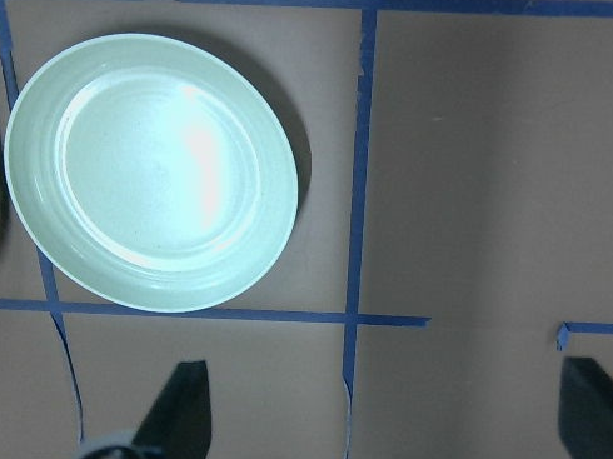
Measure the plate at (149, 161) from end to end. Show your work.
Physical span ≈ 19.3 cm
Opposite edges: (44, 65), (258, 279)
Apparent span = sqrt((258 - 44)^2 + (279 - 65)^2) = 303 px
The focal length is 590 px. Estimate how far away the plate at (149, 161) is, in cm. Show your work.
Distance = focal length * physical span / apparent span = 590 * 19.3 / 303 = 37.6 cm
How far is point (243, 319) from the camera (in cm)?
46.3
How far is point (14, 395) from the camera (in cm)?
50.1
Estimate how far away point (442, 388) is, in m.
0.49
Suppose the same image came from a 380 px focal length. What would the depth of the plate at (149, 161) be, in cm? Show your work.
Distance = focal length * physical span / apparent span = 380 * 19.3 / 303 = 24.2 cm
